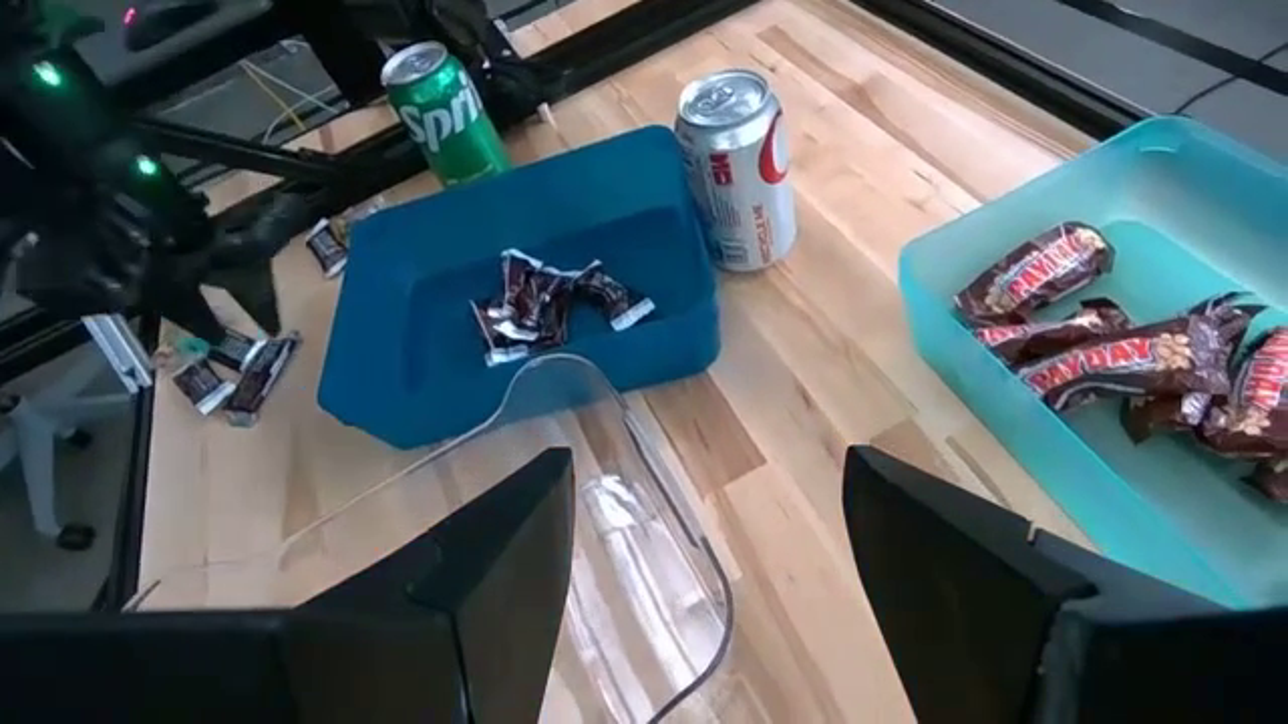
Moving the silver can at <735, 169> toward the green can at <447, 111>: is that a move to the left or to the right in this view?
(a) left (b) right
a
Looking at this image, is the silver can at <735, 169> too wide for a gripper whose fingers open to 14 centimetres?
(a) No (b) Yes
a
